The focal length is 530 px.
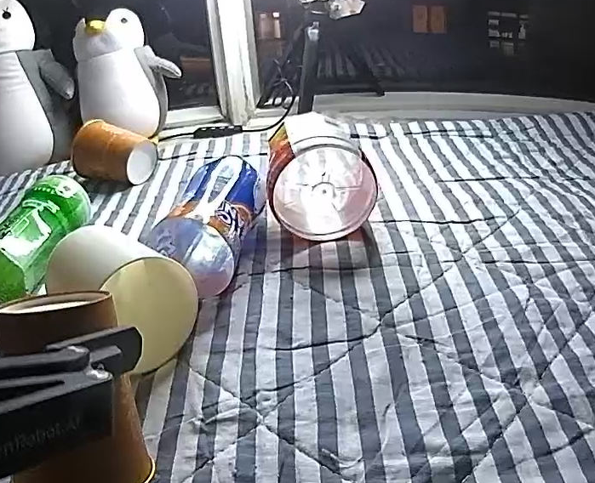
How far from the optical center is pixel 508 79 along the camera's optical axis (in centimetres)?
78.0

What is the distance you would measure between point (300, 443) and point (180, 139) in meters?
0.576

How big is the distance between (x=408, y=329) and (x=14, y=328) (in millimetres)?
225

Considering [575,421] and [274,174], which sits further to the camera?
[274,174]

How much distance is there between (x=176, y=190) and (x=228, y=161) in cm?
13.8

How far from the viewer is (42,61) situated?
0.668 m

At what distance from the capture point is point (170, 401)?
0.280m

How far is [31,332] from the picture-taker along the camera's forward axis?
0.184 m

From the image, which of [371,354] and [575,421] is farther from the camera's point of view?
[371,354]

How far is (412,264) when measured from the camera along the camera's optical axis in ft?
1.252

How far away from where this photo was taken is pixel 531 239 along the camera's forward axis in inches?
15.75

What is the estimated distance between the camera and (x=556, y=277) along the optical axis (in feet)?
1.155

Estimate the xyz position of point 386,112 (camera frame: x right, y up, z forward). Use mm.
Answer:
(127, 194, 756)

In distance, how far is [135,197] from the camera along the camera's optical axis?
543 millimetres

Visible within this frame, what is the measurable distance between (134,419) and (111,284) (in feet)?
0.290

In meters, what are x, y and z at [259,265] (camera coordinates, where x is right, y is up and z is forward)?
(-0.029, -0.018, 0.398)

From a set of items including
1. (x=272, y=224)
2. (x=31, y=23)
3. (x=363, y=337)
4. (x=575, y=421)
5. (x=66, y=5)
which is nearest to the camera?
(x=575, y=421)

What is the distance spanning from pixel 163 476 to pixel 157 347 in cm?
8.9

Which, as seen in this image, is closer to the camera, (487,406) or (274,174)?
(487,406)

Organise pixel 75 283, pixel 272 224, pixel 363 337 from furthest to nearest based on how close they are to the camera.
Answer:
1. pixel 272 224
2. pixel 363 337
3. pixel 75 283

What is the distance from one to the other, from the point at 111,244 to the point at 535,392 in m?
0.262

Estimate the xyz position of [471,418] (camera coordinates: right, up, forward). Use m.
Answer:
(0.091, -0.090, 0.252)

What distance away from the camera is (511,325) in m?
0.309
